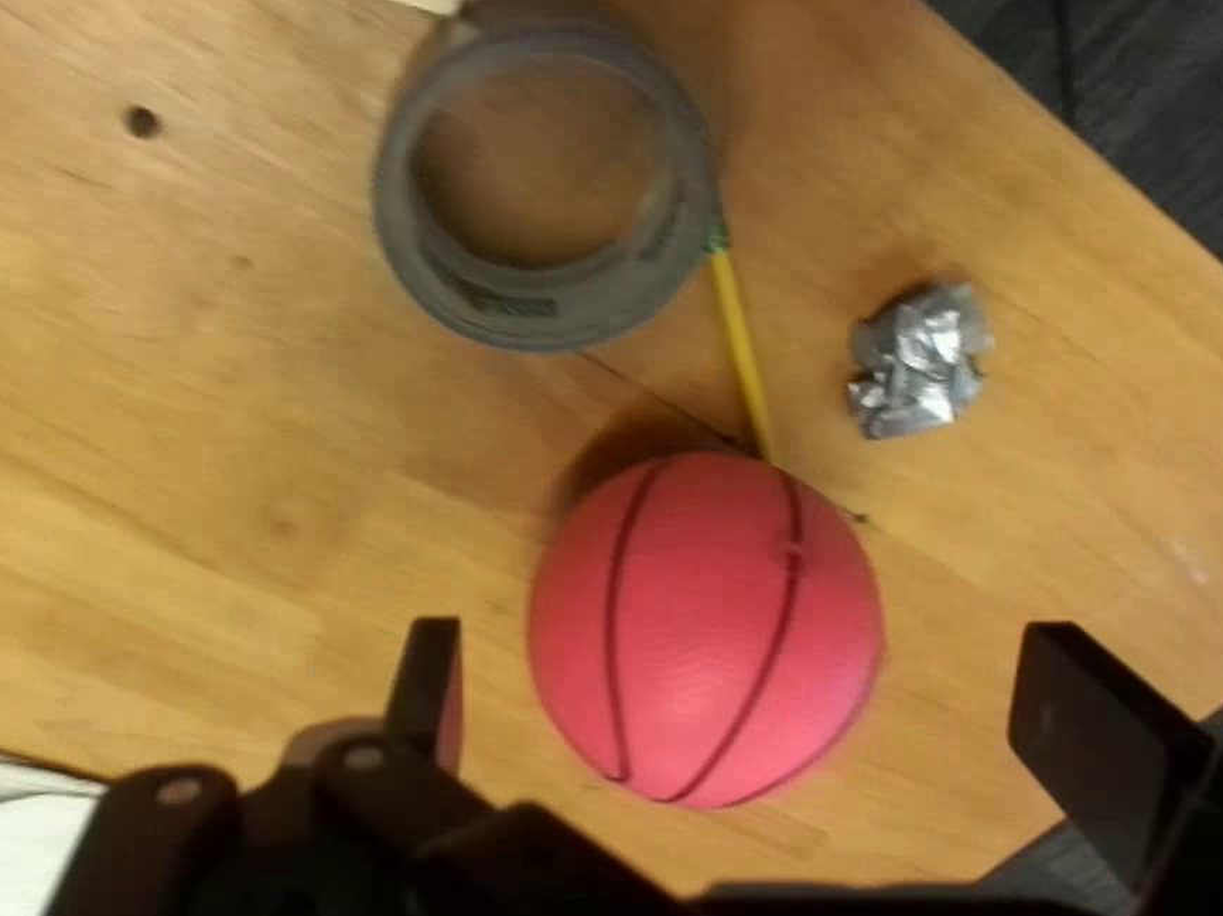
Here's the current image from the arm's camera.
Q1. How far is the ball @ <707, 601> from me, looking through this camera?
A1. 29.9 cm.

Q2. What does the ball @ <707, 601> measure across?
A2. 10.6 cm.

